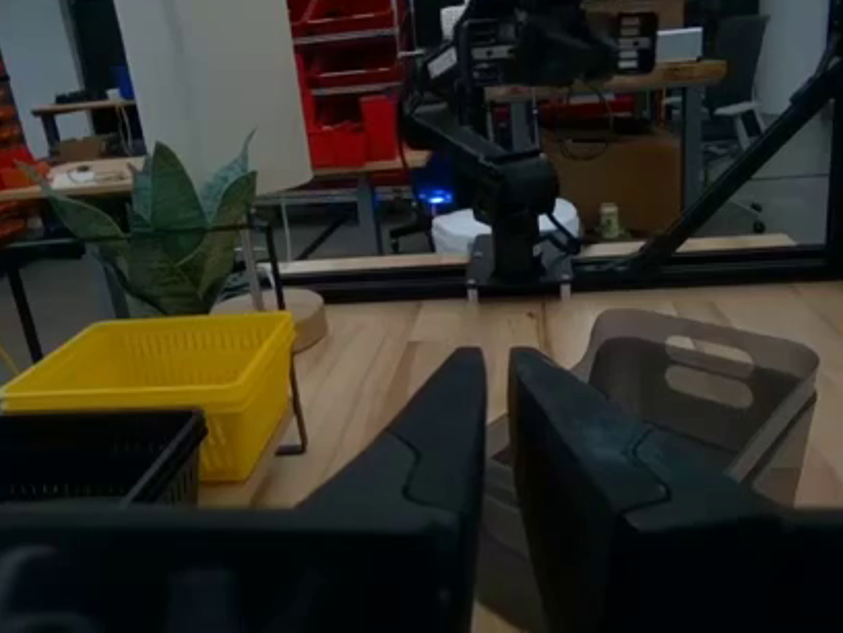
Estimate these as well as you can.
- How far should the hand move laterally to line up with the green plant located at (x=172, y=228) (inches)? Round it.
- 8 in left, roughly.
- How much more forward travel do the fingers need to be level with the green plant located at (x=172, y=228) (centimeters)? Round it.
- Still 37 cm.
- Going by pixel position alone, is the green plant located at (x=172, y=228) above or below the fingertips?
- The green plant located at (x=172, y=228) appears above the fingertips in the shot.
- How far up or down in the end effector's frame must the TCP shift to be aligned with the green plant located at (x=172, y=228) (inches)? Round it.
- Move the gripper 3 in down.
